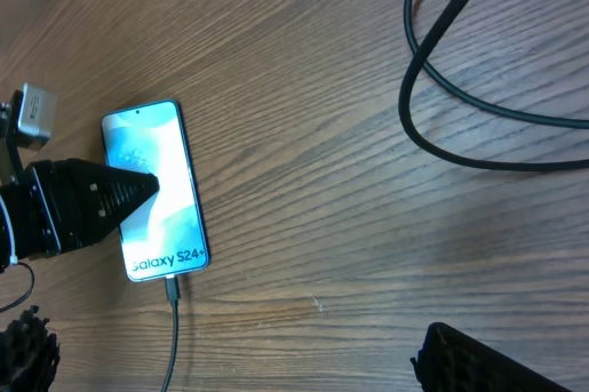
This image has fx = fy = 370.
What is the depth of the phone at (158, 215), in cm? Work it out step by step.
Real size: about 16.5 cm
Edge pixels: (136, 107), (170, 274)
Size in the image = sqrt((170 - 136)^2 + (274 - 107)^2) = 170 px
Depth = focal length * real size / size in the image = 370 * 16.5 / 170 = 35.9 cm
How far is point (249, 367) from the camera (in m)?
0.325
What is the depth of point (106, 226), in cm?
29.5
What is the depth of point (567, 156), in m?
0.210
